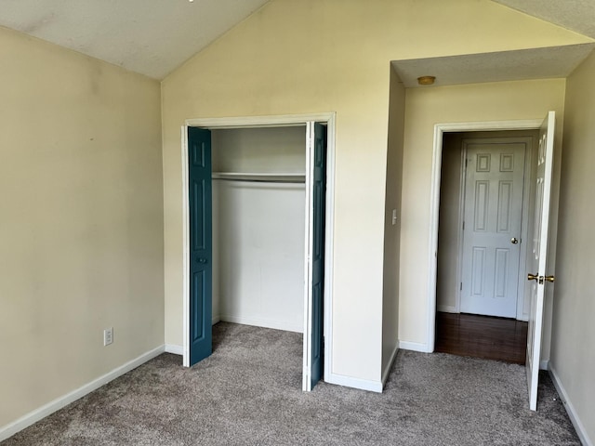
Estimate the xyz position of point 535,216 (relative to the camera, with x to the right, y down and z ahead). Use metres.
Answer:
(1.83, -0.05, 3.21)

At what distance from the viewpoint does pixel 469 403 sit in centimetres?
292

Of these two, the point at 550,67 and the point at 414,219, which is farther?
the point at 414,219

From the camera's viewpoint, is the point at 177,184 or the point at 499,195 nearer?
the point at 177,184

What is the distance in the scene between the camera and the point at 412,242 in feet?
12.4

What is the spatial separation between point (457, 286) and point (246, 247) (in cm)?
264

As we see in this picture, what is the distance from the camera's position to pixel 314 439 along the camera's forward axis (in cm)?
249

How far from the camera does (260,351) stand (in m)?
3.78

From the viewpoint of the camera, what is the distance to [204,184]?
354 cm

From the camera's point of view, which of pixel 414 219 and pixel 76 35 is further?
pixel 414 219

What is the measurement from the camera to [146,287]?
3.49m

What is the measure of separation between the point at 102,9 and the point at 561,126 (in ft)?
11.1

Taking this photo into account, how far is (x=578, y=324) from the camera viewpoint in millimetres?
2639

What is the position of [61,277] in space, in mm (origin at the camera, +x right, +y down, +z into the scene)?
(-1549, 357, 2740)

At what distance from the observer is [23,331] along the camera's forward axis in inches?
98.9

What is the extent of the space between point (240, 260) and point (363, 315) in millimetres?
1830

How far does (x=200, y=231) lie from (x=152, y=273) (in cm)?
55

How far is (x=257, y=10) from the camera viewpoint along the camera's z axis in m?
3.21

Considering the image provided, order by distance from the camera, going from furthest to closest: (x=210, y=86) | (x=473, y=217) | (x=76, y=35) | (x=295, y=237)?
(x=473, y=217) > (x=295, y=237) > (x=210, y=86) > (x=76, y=35)

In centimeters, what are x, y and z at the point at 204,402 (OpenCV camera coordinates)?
(-64, 125, 289)

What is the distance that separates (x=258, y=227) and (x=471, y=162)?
2.65 meters

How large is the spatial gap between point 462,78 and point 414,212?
117cm

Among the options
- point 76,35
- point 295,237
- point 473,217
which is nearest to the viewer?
point 76,35
